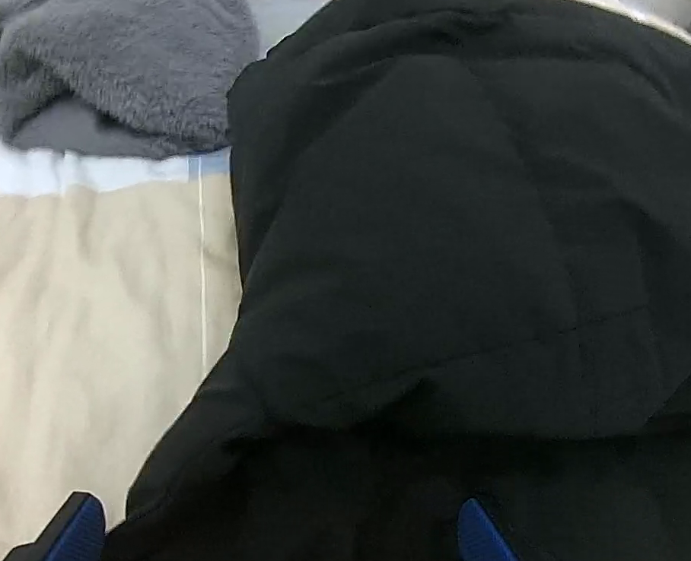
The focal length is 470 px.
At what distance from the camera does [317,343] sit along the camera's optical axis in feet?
0.41

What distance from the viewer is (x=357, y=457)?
12.9cm

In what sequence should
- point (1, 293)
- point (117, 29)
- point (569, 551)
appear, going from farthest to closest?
point (117, 29) → point (1, 293) → point (569, 551)

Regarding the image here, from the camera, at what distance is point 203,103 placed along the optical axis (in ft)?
0.85

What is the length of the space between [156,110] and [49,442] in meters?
0.20

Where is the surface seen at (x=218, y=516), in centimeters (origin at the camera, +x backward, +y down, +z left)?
(-11.2, 6.4, 3.4)

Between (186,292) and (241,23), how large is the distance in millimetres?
247

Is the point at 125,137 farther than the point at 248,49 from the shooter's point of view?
No

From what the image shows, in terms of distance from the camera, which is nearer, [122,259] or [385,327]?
[385,327]

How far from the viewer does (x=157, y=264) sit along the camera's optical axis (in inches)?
8.21

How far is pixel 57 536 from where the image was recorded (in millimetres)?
72

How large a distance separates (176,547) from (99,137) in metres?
0.25

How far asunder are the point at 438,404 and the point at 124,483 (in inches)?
4.37

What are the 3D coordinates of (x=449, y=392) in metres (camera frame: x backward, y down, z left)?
(-0.119, 0.029, -0.028)

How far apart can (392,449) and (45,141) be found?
28.7 centimetres

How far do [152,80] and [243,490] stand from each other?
0.791ft

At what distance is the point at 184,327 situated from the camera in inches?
7.37

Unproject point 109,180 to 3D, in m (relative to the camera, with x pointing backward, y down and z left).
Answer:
(-0.251, -0.065, 0.138)

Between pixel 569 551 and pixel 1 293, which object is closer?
pixel 569 551

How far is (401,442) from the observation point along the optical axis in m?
0.13

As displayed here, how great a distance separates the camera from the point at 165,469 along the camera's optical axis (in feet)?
0.35

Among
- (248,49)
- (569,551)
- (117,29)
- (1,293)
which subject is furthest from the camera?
(248,49)

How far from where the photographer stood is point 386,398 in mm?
119
